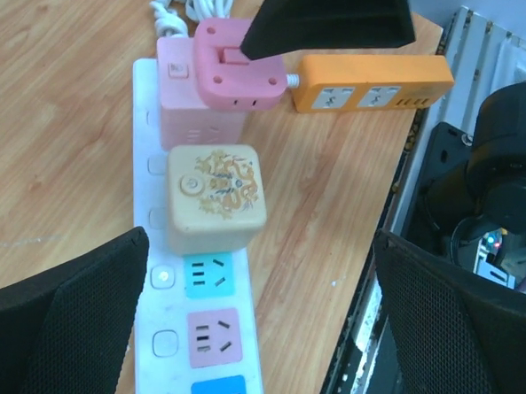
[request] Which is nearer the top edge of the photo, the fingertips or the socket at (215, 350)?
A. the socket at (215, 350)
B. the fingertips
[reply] B
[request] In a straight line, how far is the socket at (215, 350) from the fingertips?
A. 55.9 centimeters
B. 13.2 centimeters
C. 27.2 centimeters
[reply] B
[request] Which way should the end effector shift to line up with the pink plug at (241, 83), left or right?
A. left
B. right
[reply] A
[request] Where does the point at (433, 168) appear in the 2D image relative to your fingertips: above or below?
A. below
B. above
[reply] B
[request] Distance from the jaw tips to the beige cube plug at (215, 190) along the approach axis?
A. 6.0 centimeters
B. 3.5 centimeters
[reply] A
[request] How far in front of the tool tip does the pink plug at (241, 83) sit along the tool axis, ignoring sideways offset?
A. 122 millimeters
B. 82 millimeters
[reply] A
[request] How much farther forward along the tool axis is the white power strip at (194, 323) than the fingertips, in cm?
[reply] 0.8 centimeters.
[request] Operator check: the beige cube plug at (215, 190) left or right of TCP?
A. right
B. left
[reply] B
